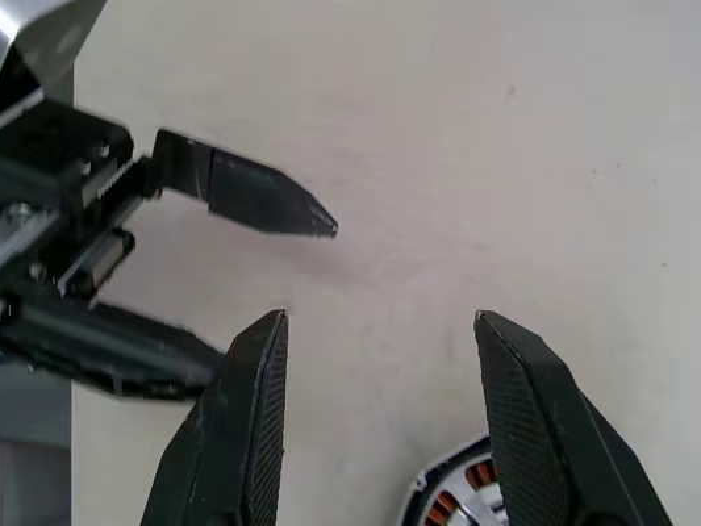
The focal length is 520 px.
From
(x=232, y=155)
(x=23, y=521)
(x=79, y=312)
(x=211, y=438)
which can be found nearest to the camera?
(x=211, y=438)

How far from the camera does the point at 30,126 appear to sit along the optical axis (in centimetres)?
14.7

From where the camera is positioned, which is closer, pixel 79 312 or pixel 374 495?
pixel 79 312

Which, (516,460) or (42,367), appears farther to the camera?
(42,367)

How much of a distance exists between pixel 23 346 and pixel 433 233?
0.180 m

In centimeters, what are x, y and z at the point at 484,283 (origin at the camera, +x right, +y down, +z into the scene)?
(6.3, 0.9, 24.5)

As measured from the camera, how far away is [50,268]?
0.143m

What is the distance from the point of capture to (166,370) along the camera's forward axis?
0.424 ft

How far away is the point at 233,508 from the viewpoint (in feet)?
0.195

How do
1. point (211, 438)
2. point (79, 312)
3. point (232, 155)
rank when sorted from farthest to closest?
point (232, 155)
point (79, 312)
point (211, 438)

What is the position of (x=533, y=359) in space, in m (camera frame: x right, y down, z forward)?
(0.028, 0.015, 0.082)

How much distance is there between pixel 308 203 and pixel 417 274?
8.0cm

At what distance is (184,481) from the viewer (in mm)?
62

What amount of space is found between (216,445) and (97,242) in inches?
4.71

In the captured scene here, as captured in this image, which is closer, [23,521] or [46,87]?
[46,87]

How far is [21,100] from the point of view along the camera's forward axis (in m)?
0.134

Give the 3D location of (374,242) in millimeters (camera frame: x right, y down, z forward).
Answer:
(11, -10, 247)

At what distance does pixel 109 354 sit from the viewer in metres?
0.129

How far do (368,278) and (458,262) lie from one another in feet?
0.146

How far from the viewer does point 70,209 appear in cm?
14.5

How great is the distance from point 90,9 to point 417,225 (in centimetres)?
16.9

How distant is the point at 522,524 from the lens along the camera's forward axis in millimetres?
78

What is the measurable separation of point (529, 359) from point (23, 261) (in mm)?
129
